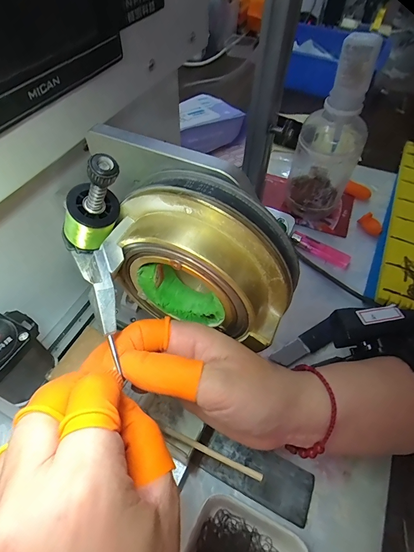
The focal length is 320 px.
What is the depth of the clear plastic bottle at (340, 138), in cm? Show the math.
Edge pixels: (368, 32), (305, 220)
Physical size ≈ 23.3 cm
Size in pixels = sqrt((368 - 305)^2 + (220 - 32)^2) = 198 px
Depth = focal length * physical size / size in pixels = 320 * 23.3 / 198 = 37.7 cm
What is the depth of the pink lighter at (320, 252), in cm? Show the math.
Edge pixels: (291, 236), (349, 264)
Physical size ≈ 8.2 cm
Size in pixels = sqrt((349 - 291)^2 + (264 - 236)^2) = 64 px
Depth = focal length * physical size / size in pixels = 320 * 8.2 / 64 = 41.0 cm
